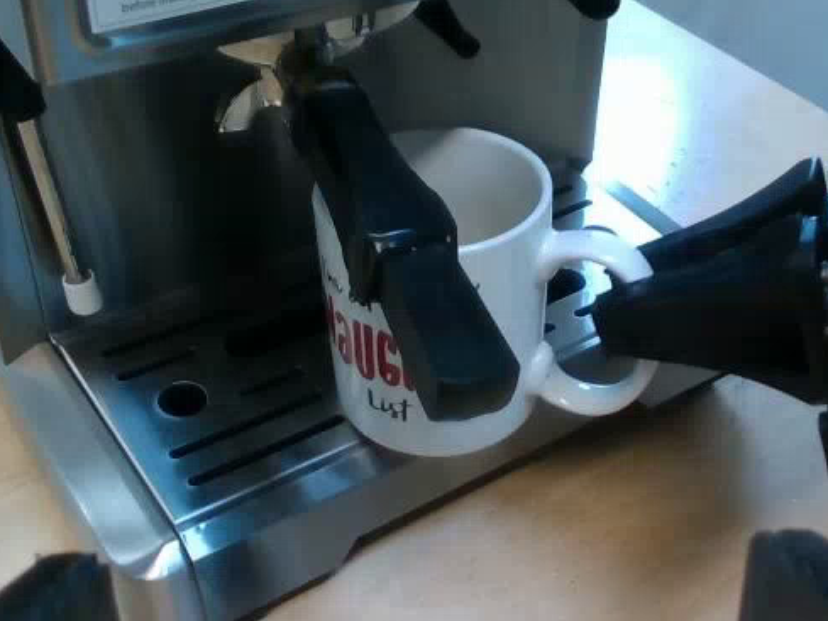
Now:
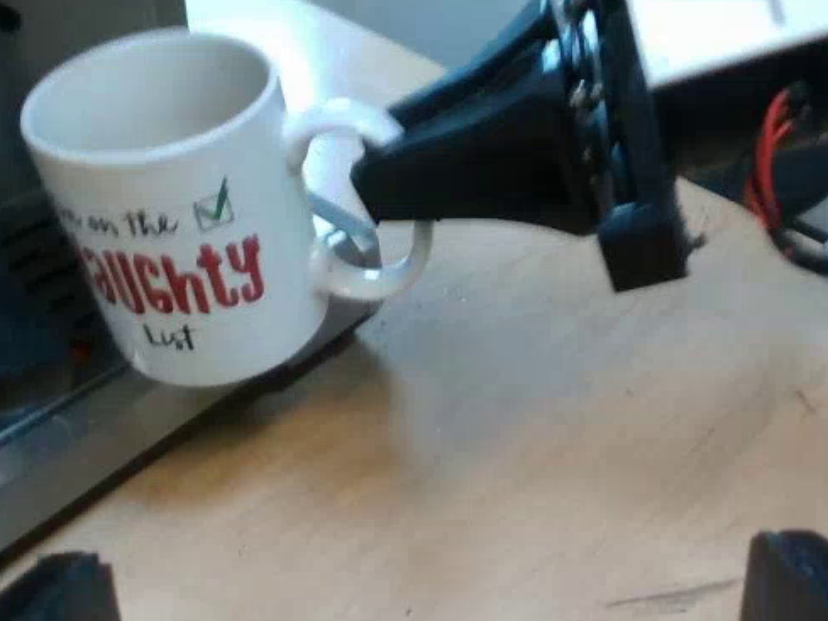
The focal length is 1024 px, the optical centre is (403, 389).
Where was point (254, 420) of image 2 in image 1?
[600, 455]
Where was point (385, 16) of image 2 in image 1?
[764, 62]
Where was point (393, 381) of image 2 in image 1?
[747, 443]
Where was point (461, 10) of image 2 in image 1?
out of view
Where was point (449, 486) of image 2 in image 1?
hidden
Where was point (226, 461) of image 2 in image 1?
[568, 490]
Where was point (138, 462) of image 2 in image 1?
[486, 474]
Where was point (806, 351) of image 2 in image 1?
out of view
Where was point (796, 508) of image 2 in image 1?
out of view
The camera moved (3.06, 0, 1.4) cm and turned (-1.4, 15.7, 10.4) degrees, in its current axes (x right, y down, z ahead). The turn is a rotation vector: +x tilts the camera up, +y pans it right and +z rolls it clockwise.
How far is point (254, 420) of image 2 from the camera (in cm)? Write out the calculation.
In image 1: (600, 455)
Lens distortion: small
Corrected for the turn = (600, 455) rotated by (1.4, -15.7, -10.4) degrees = (325, 418)
Disparity in x = 325 - 254 = 71 px
Pixels from centre = 325 - 403 = -78 px
Depth = (focal length * move right - pixels from centre * move ahead) / disparity = (1024 * 3.06 - (-78) * 1.4) / 71 = (3133.44 - (-109.2)) / 71 = 3242.64 / 71 = 45.7 cm
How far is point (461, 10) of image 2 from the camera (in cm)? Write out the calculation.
In image 1: out of view, so can't triangulate
Depth by eye: about 140.7 cm
